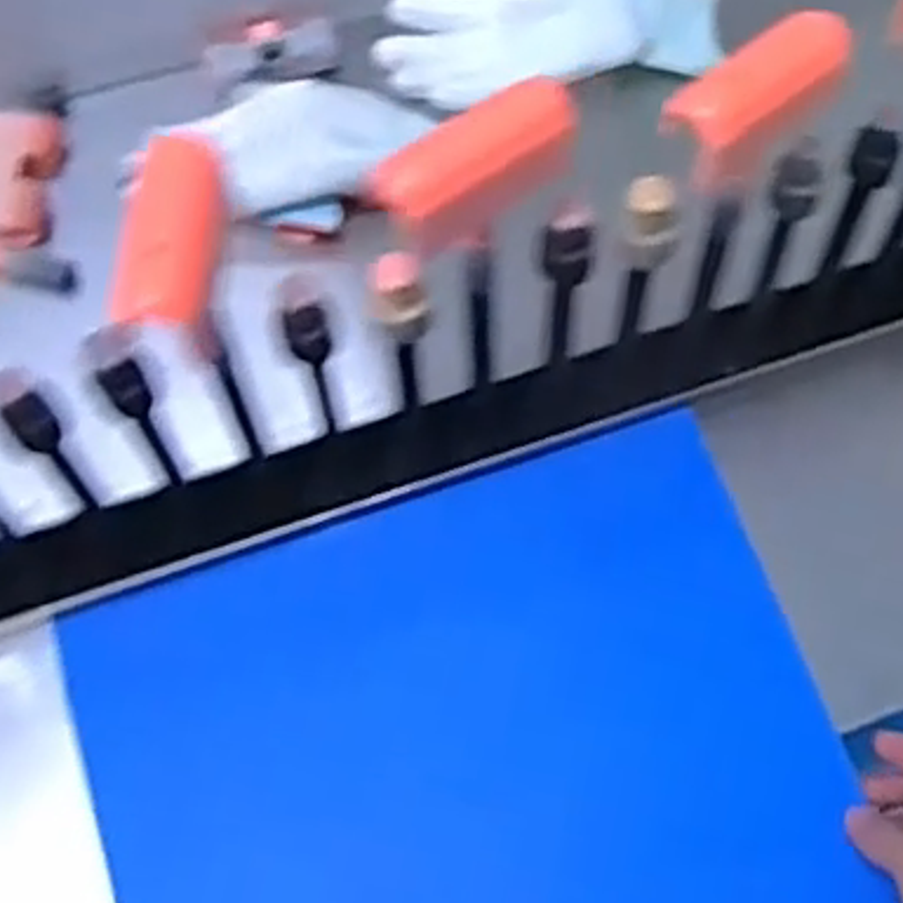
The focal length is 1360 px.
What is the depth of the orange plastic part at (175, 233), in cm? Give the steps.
Edge pixels: (188, 134), (158, 327)
Actual span ≈ 6.9 cm
Span in pixels = √((188 − 158)² + (327 − 134)²) = 195 px
Depth = focal length × actual span / span in pixels = 1360 × 6.9 / 195 = 48.1 cm
